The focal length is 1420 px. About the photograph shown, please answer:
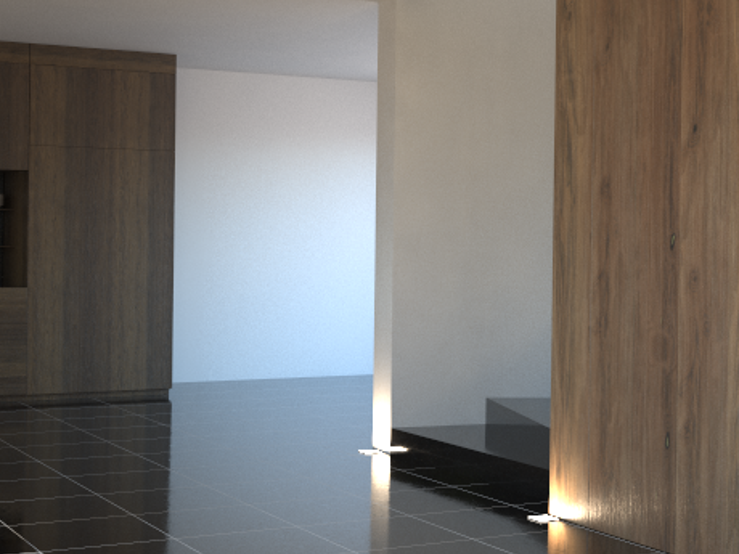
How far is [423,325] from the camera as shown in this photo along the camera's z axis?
8489 millimetres

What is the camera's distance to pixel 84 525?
635 cm

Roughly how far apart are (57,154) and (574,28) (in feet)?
18.2

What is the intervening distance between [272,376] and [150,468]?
15.9 ft

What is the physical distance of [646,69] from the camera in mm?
5948

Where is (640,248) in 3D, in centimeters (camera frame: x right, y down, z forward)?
(115, -12, 599)

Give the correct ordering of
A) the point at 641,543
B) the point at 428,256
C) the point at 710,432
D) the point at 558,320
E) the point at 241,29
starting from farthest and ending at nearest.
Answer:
the point at 241,29 > the point at 428,256 > the point at 558,320 > the point at 641,543 > the point at 710,432

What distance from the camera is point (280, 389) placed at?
1185 cm

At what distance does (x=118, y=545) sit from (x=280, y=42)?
5323 mm

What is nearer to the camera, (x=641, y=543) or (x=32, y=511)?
(x=641, y=543)

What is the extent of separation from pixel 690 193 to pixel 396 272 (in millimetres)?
2961

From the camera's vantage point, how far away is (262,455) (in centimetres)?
836

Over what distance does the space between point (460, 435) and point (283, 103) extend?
5.32m

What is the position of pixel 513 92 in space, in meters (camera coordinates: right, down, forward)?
(0.87, -1.12, 8.59)

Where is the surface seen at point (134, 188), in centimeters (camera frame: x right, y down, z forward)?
(-183, -69, 1116)

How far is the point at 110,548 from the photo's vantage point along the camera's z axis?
5.90 meters

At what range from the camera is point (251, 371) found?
12618mm

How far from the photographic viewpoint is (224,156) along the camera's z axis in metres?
12.4

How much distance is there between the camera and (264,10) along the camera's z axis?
352 inches

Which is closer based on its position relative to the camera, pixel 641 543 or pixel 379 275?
pixel 641 543

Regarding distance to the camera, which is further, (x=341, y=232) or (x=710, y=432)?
(x=341, y=232)

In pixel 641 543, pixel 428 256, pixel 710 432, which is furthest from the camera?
pixel 428 256

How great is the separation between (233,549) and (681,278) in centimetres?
214
